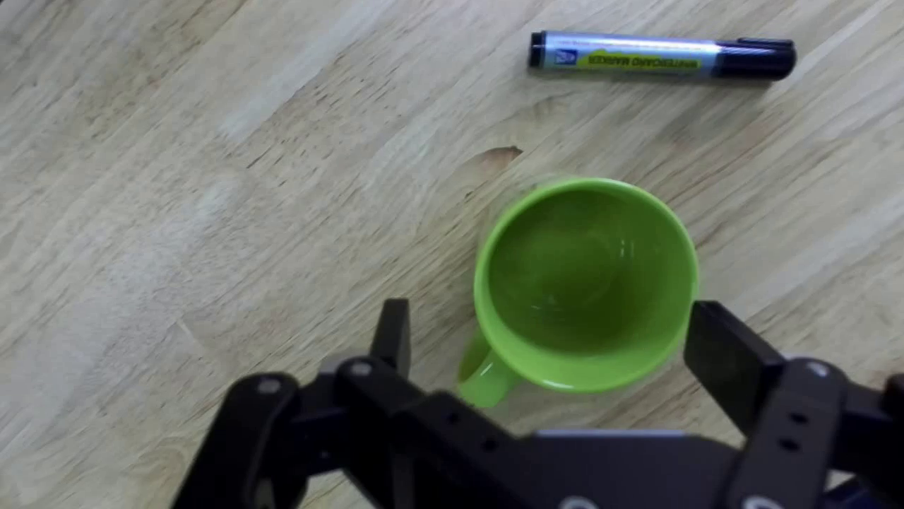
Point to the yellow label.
<639, 62>
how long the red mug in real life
no red mug in this image
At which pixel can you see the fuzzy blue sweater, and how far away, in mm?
fuzzy blue sweater not visible
